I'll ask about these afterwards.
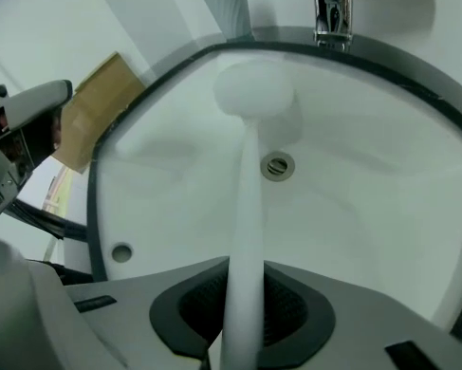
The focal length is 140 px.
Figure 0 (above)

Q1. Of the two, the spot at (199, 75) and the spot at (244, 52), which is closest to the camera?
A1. Going with the spot at (244, 52).

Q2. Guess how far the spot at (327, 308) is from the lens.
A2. Depth: 40 mm.

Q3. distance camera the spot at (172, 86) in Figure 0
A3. The camera is 248 mm from the spot at (172, 86) in Figure 0.

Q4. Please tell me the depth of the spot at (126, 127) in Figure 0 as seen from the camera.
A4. 247 mm, roughly.

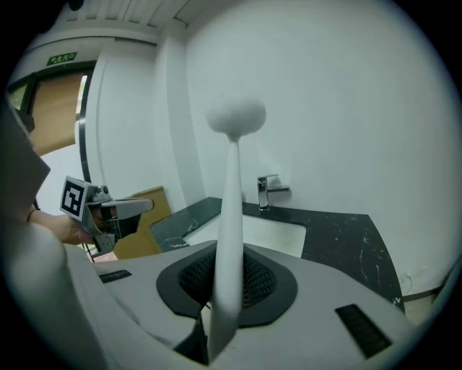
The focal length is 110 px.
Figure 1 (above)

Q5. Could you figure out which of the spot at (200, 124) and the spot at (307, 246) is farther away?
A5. The spot at (200, 124) is further away.

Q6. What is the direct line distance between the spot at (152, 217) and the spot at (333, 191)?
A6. My estimate is 1280 mm.

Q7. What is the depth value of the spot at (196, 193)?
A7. Maybe 849 mm.

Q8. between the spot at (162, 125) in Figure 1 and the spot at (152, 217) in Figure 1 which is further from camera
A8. Farther: the spot at (152, 217) in Figure 1

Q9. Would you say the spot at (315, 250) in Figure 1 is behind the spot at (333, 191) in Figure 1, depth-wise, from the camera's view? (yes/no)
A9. No

